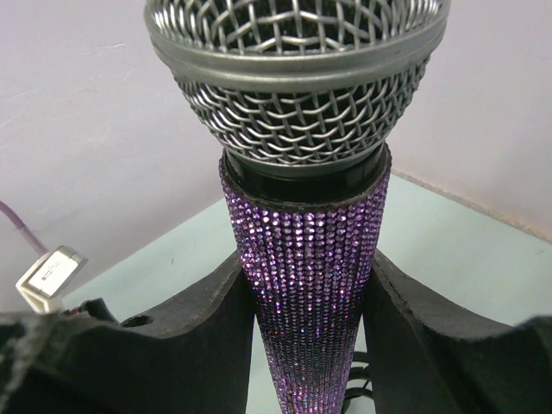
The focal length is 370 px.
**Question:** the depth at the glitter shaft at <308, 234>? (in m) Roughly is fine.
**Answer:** 0.08

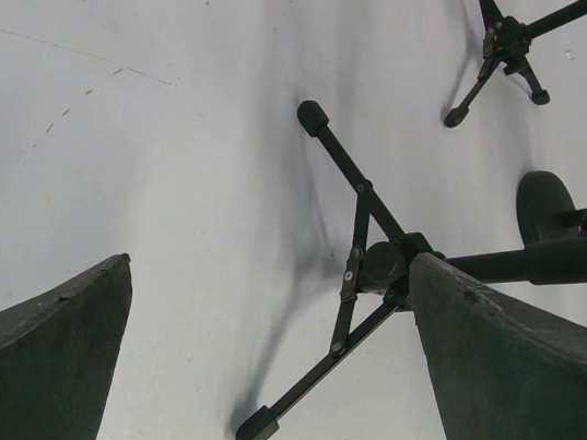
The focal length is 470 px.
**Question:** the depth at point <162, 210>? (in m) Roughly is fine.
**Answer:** 0.23

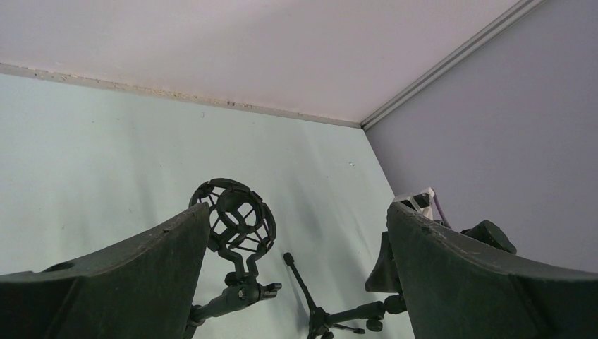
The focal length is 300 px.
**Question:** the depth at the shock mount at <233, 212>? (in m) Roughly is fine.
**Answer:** 0.30

